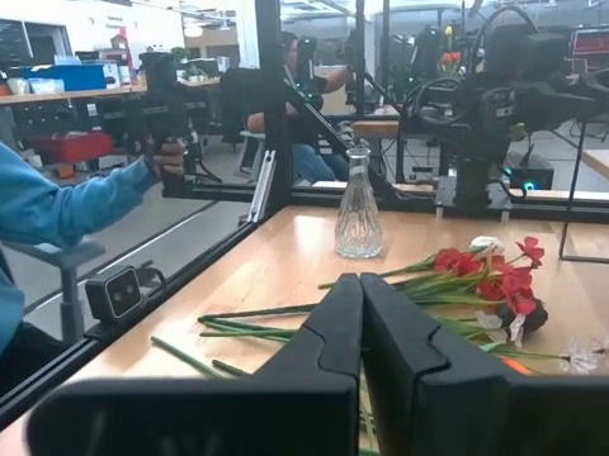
(1) Does the camera see pixel (291, 100) at a greater distance than pixel (473, 272)?
Solution: Yes.
(2) Tell me the depth offset from pixel (529, 290) to pixel (229, 44). (Unit: millimeters)
Solution: 4221 mm.
(3) please estimate depth for pixel (406, 190)
(Unit: millimeters)
Solution: 860 mm.
